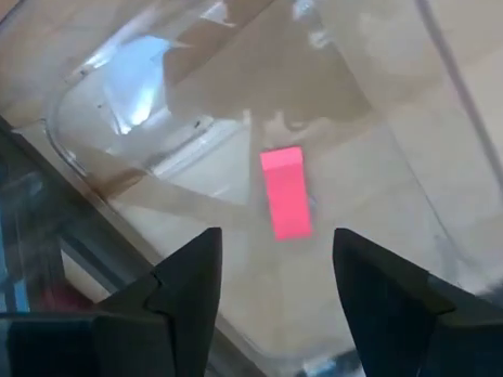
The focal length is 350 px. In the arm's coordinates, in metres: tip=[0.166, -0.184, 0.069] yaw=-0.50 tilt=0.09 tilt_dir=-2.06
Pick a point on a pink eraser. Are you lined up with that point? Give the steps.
Pink eraser: pixel (282, 160)
Going straight down, the gripper lands at: (271, 151)
Gap right in the picture ~ 0.006 m
Gap up in the picture ~ -0.006 m
Picture right, in the arm's axes = (cos(yaw), sin(yaw)) = (cos(-0.50), sin(-0.50)) = (0.878, -0.479)
Picture up, in the arm's axes = (-sin(yaw), cos(yaw)) = (0.479, 0.878)
Move = gap right * picture right + gap up * picture up = 0.006 * (0.878, -0.479) + (-0.006) * (0.479, 0.878) = (0.002, -0.008) m
New position = tip + move = (0.166, -0.184) + (0.002, -0.008) = (0.168, -0.192) m
Length of the move = sqrt(0.002**2 + (-0.008)**2) = 0.008 m
Lined up (within 0.02 m)? 0.008 < 0.02, so yes
